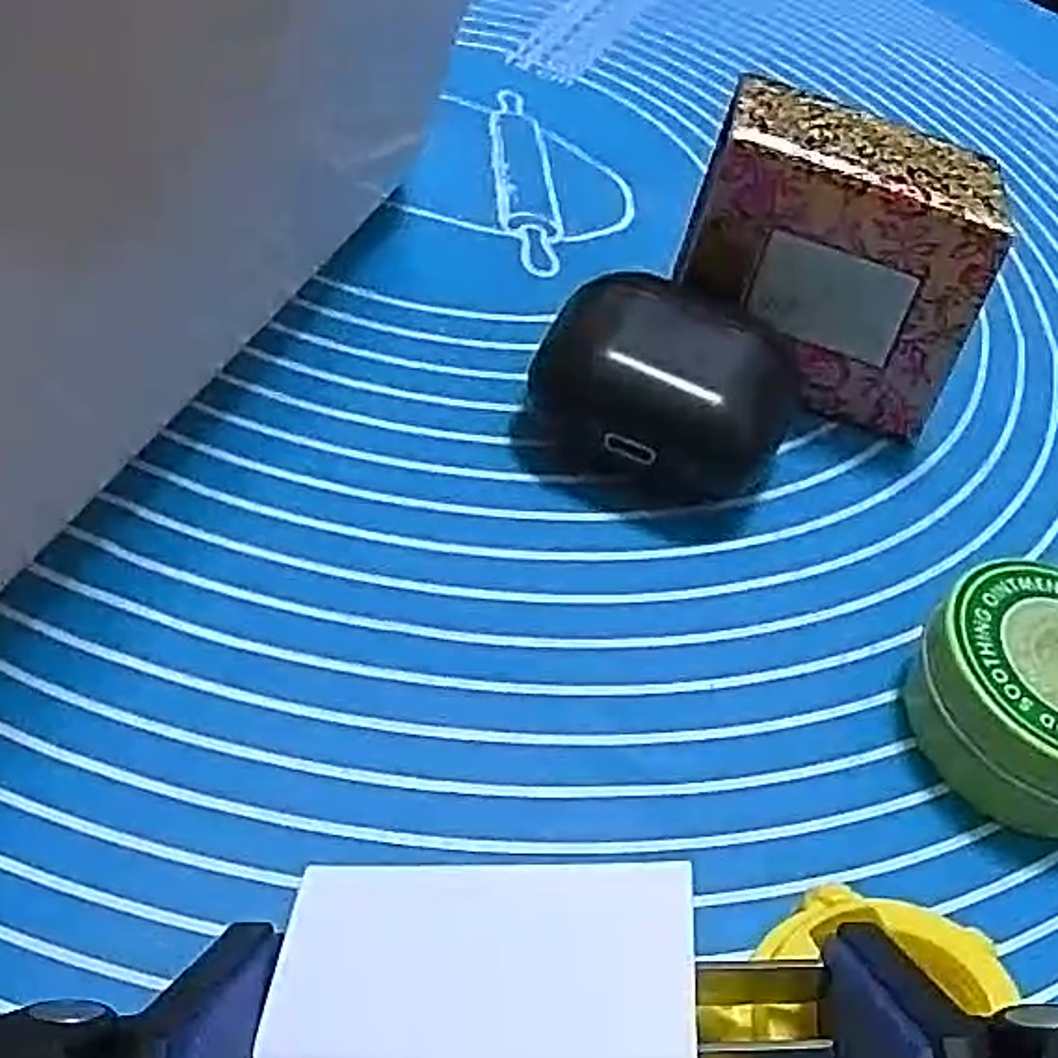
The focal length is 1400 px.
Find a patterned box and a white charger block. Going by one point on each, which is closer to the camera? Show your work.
Patterned box: at (859, 253), depth ≈ 25.6 cm
White charger block: at (478, 1053), depth ≈ 11.9 cm
Depths: 11.9 < 25.6
Closer to the camera: white charger block
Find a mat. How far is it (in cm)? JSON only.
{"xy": [385, 634], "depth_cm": 21.7}
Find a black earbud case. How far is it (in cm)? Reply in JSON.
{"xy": [661, 387], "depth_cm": 24.2}
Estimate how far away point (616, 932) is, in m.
0.130
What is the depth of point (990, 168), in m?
0.267
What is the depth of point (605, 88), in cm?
36.8
